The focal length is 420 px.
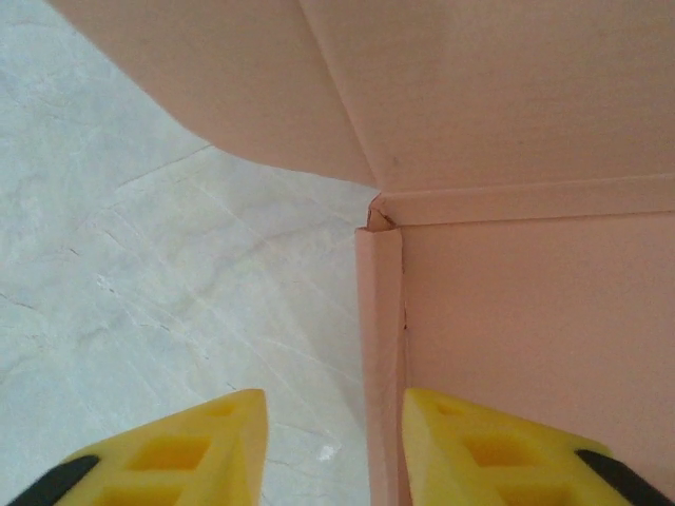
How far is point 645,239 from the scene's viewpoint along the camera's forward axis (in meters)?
0.125

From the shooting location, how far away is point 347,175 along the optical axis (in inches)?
4.00

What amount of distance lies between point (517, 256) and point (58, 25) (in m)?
0.219

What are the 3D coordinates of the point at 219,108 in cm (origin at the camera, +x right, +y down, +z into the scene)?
(-2.2, -2.9, 8.1)

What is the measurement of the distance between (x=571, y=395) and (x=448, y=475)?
3.76 inches

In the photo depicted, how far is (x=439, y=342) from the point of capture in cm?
14.5

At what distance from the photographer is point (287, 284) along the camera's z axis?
0.162 metres

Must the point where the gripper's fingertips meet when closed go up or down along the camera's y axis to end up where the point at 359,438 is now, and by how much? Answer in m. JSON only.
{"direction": "down", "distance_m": 0.035}

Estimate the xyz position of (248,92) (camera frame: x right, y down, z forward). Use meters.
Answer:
(-0.015, -0.029, 0.074)

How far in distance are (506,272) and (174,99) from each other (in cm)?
11.2

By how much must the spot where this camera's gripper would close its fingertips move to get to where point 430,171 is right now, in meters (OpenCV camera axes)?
(0.022, -0.054, 0.002)

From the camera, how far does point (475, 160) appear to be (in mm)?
90

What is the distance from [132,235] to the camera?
18.3 centimetres

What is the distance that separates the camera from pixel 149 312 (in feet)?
0.599

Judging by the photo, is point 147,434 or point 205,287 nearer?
point 147,434

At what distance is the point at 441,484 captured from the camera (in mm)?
66

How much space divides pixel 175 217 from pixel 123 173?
3.3 centimetres

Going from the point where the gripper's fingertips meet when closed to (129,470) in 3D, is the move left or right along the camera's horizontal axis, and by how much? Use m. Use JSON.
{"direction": "left", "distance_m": 0.030}

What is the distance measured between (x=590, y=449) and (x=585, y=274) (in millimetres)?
82

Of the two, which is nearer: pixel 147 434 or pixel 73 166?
pixel 147 434

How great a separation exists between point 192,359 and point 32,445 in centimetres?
11.4

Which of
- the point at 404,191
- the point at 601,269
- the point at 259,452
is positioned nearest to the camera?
the point at 259,452

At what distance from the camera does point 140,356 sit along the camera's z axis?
0.186 m

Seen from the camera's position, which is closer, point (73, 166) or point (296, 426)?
point (296, 426)

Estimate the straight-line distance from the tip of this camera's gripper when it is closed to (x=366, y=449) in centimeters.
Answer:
7.5

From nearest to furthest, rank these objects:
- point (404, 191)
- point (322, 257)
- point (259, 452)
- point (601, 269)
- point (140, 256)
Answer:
point (259, 452) < point (404, 191) < point (601, 269) < point (322, 257) < point (140, 256)

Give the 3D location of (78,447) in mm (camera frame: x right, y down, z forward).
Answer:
(-124, 95, 202)
